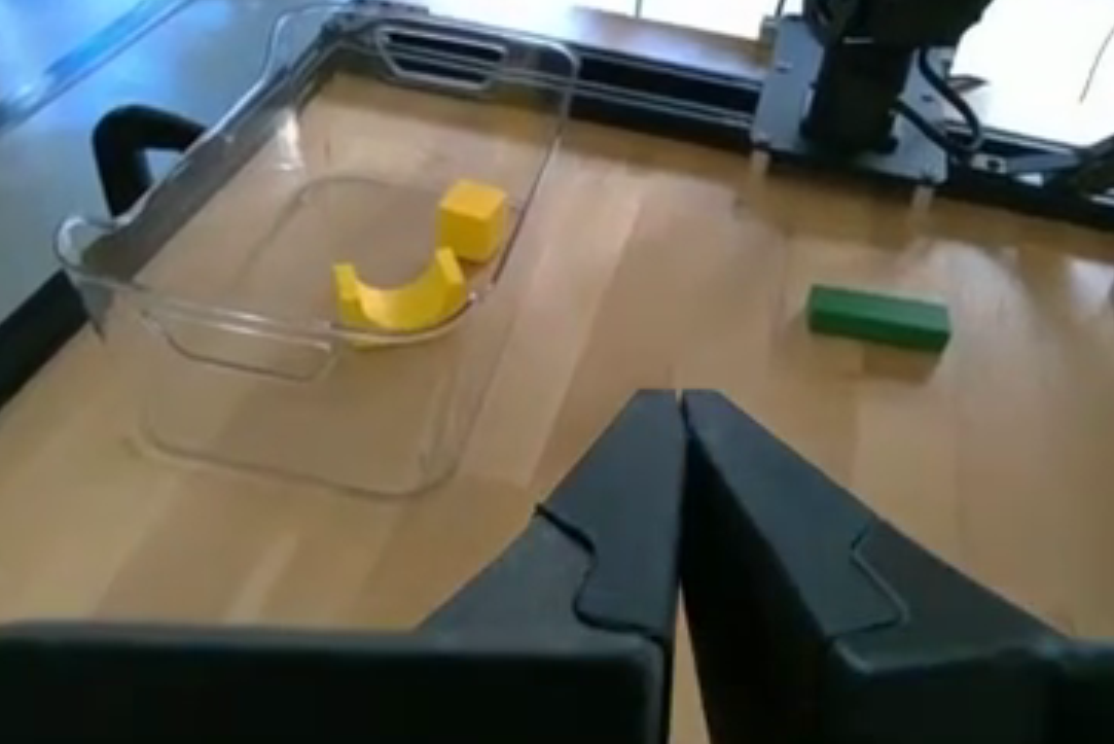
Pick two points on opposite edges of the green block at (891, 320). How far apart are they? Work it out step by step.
Real size: about 7.9 cm
Opposite edges: (806, 307), (949, 330)
Size in the image = sqrt((949 - 806)^2 + (330 - 307)^2) = 145 px
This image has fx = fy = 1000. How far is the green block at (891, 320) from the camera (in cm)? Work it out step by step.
Distance from the camera = focal length * real size / size in the image = 1000 * 7.9 / 145 = 54.5 cm
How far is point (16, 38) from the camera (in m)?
2.54
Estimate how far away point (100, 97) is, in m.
2.34
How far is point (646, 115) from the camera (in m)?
0.70
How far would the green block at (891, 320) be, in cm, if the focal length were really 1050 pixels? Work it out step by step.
Distance from the camera = focal length * real size / size in the image = 1050 * 7.9 / 145 = 57.2 cm
